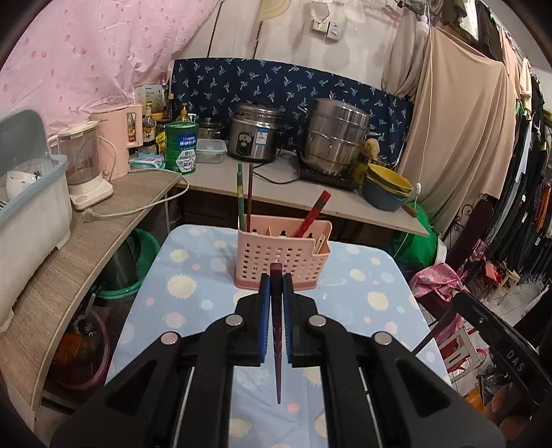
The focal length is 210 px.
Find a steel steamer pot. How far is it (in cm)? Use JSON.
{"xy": [336, 138], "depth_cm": 78.2}
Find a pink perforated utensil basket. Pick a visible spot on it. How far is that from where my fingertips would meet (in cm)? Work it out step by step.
Where the fingertips would meet: at (275, 279), depth ≈ 13.1 cm
Pink perforated utensil basket: at (280, 256), depth ≈ 38.7 cm
Ahead = object depth - fingertip depth = 38.7 - 13.1 = 25.6 cm
Right of the fingertips ≈ 0.8 cm
Down from the fingertips ≈ 2.5 cm
Total distance = sqrt(ahead^2 + right^2 + down^2) = sqrt(25.6^2 + 0.8^2 + 2.5^2) = 25.7 cm
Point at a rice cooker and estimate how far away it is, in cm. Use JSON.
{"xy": [253, 136], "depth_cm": 87.0}
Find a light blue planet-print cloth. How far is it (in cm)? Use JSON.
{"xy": [361, 289], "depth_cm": 47.9}
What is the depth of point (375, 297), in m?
0.46
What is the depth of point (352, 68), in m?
0.97
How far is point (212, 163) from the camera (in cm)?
85.7
